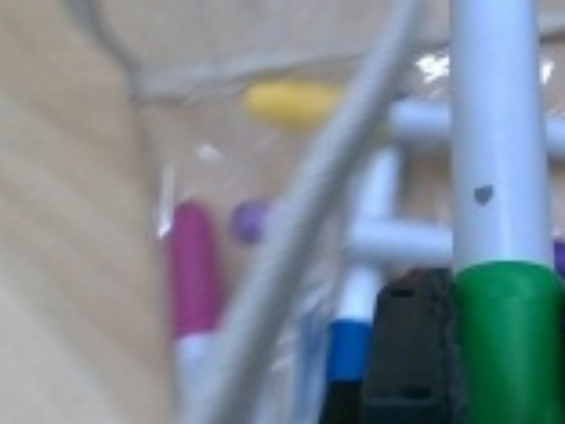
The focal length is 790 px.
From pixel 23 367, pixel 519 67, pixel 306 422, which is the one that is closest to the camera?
pixel 519 67

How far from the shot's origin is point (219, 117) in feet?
0.984

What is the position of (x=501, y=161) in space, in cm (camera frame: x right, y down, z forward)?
(3.4, -0.8, 11.8)

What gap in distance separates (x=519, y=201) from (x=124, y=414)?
0.603 ft

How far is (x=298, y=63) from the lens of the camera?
0.984 feet

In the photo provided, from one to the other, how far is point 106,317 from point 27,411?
0.124ft

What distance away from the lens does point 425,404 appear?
0.242 ft

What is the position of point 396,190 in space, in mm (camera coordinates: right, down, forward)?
(39, -7, 270)

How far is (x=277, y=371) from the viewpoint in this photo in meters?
0.258

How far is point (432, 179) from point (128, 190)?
4.22 inches

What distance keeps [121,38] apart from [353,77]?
8.7 centimetres

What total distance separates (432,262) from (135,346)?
10.2 centimetres

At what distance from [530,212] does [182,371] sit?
0.163 metres

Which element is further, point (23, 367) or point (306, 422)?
point (23, 367)

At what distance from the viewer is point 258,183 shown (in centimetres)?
28.9

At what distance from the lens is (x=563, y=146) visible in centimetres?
27.3

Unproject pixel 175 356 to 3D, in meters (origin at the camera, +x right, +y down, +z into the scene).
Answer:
(-0.034, 0.048, 0.268)

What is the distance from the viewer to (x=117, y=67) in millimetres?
312

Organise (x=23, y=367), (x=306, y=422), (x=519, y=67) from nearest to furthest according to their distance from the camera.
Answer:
(x=519, y=67) < (x=306, y=422) < (x=23, y=367)

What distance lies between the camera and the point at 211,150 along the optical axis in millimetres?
295

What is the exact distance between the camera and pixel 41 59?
0.314 m

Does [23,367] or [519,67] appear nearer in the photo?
[519,67]
